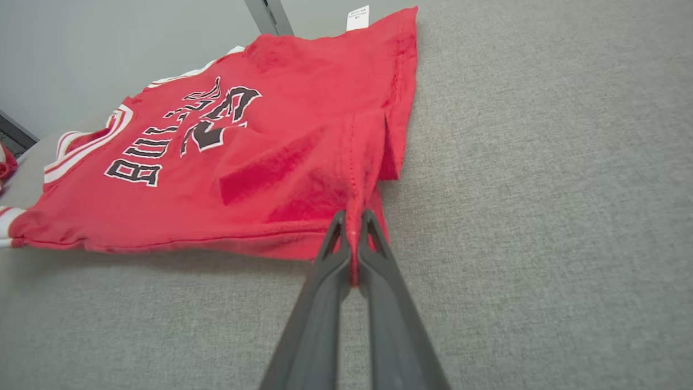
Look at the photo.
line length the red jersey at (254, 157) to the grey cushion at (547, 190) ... 0.161 meters
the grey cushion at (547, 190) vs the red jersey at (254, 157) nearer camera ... the grey cushion
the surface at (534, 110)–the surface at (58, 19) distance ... 1.024 meters
